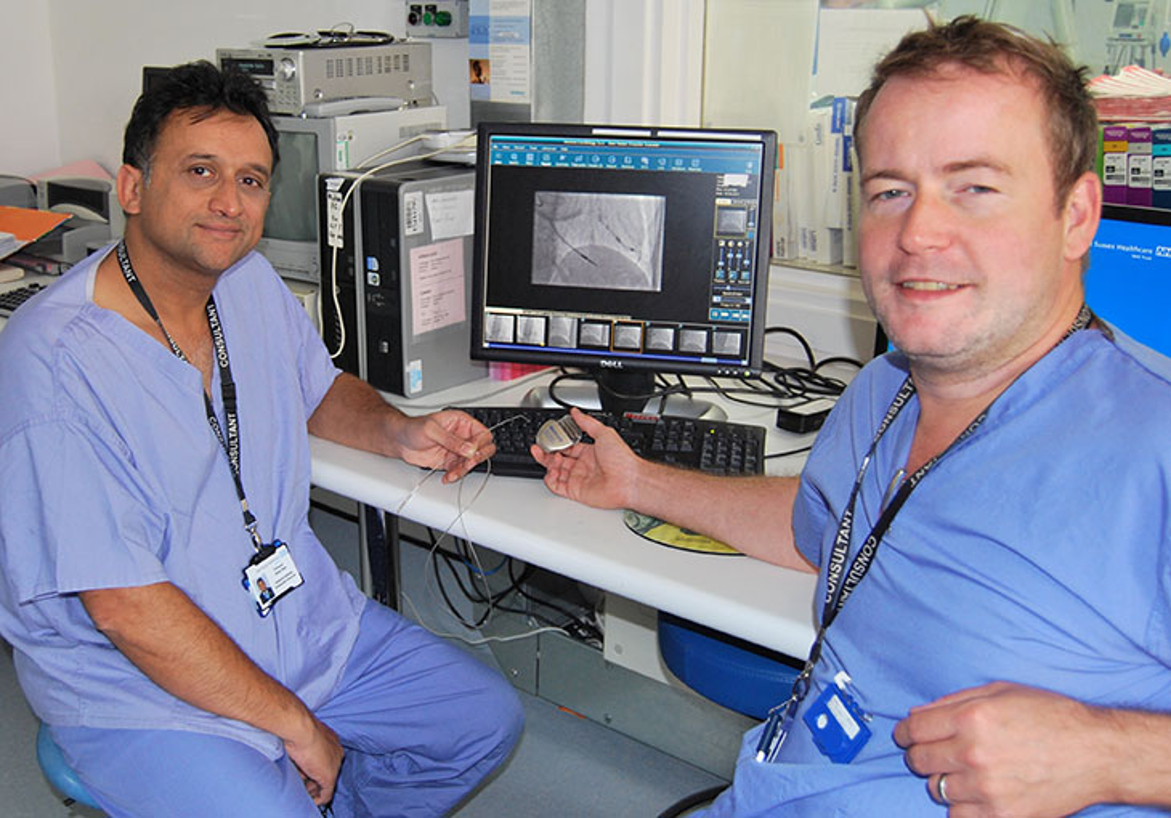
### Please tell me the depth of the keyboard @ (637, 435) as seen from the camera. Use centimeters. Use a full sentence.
Seen from the camera, the keyboard @ (637, 435) lies at a depth of 224.1 centimeters.

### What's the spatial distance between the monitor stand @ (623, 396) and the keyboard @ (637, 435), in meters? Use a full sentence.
The distance separating the monitor stand @ (623, 396) and the keyboard @ (637, 435) is roughly 0.162 meters.

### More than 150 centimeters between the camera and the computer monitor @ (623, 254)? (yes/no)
Yes.

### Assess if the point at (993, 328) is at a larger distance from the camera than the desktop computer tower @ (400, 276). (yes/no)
No.

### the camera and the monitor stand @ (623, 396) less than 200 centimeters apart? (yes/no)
No.

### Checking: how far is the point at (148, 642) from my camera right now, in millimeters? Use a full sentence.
In camera coordinates, the point at (148, 642) has a depth of 1955 millimeters.

